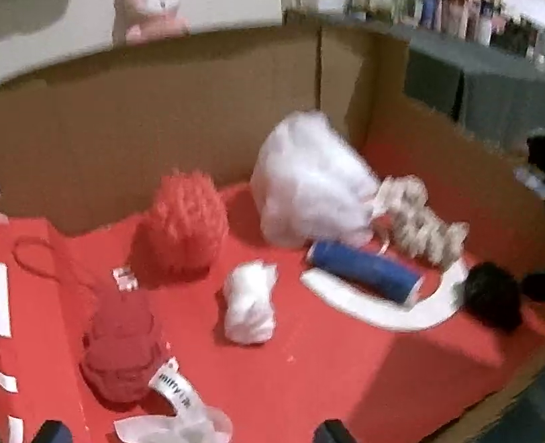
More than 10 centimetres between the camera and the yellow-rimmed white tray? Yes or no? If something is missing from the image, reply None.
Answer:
None
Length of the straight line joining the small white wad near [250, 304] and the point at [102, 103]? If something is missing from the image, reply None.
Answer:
16.7 centimetres.
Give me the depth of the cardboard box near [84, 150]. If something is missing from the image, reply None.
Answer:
26.5 centimetres.
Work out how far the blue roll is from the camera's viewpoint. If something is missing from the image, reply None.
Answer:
25.9 centimetres.
